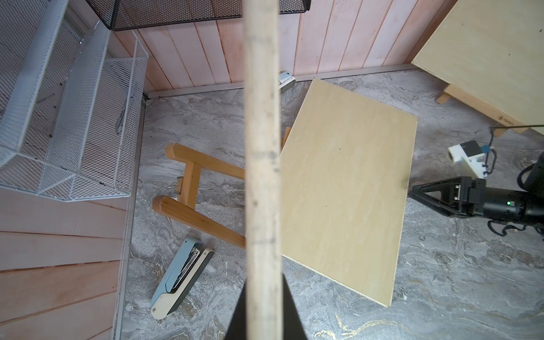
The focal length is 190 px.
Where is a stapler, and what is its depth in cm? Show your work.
Pixel: (191, 259)
Opposite edges: (165, 272), (190, 288)
Size in pixels = √((190 - 165)² + (288 - 272)²) = 30 px
Physical size ≈ 6.2 cm
Depth = focal length × physical size / size in pixels = 190 × 6.2 / 30 = 39.3 cm
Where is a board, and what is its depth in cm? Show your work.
Pixel: (346, 153)
Opposite edges: (328, 277), (355, 93)
Size in pixels = √((355 - 328)² + (277 - 93)²) = 186 px
Physical size ≈ 42.6 cm
Depth = focal length × physical size / size in pixels = 190 × 42.6 / 186 = 43.5 cm
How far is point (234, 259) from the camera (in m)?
0.437
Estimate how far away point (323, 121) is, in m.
0.478
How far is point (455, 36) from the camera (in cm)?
43.8
